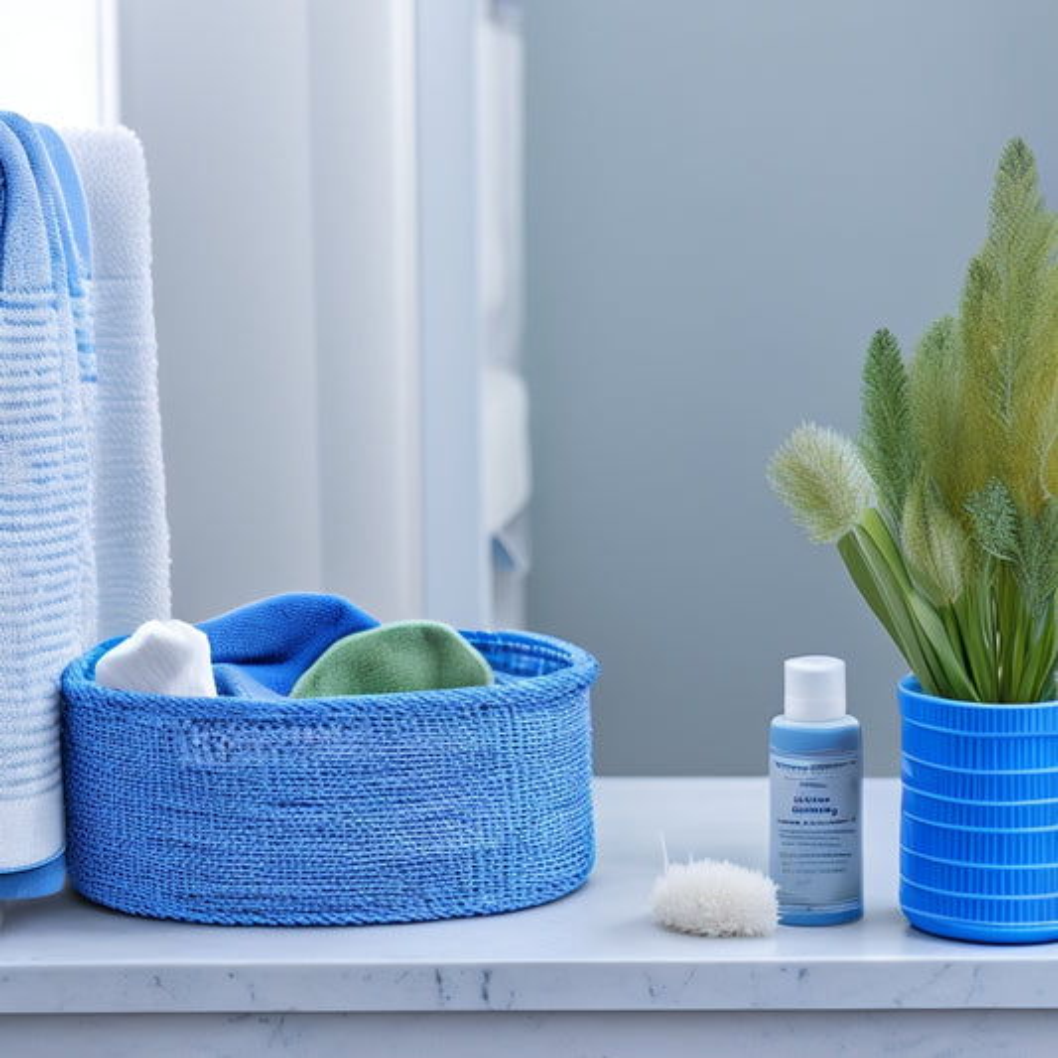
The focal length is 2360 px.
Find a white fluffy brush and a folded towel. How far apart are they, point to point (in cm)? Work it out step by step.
White fluffy brush: pixel (715, 900), depth ≈ 113.4 cm
Folded towel: pixel (126, 386), depth ≈ 130.9 cm
Difference across the image ≈ 40.6 cm
Depth difference = 130.9 - 113.4 = 17.5 cm
Straight-line distance = √(difference across the image² + depth difference²) = √(40.6² + 17.5²) = 44.2 cm
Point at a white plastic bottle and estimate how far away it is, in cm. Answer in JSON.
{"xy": [816, 796], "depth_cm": 114.7}
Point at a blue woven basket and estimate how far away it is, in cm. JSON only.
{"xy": [334, 794], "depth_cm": 113.5}
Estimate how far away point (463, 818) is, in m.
1.150
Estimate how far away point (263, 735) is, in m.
1.132
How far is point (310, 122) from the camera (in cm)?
167.8
